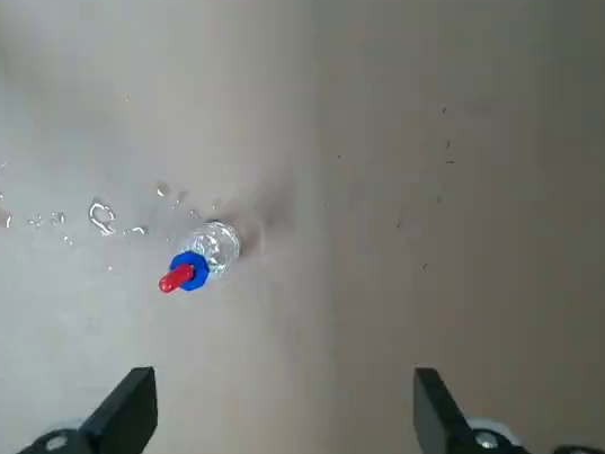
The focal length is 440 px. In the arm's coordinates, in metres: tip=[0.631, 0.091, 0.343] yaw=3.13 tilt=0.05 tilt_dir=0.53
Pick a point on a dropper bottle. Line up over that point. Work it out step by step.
Dropper bottle: pixel (199, 259)
Where the gripper would land: (319, 226)
Offset right in the image ~ -0.105 m
Offset up in the image ~ -0.015 m
Image right, in the arm's axes = (cos(yaw), sin(yaw)) = (cos(3.13), sin(3.13)) = (-1.000, 0.012)
Image up, in the arm's axes = (-sin(yaw), cos(yaw)) = (-0.012, -1.000)
Move = offset right * image right + offset up * image up = -0.105 * (-1.000, 0.012) + (-0.015) * (-0.012, -1.000) = (0.105, 0.014) m
Goal = tip + move = (0.631, 0.091) + (0.105, 0.014) = (0.736, 0.105) m
Distance to move = sqrt(0.105**2 + 0.014**2) = 0.106 m
Lined up before moving (within 0.02 m)? 0.106 >= 0.02, so no
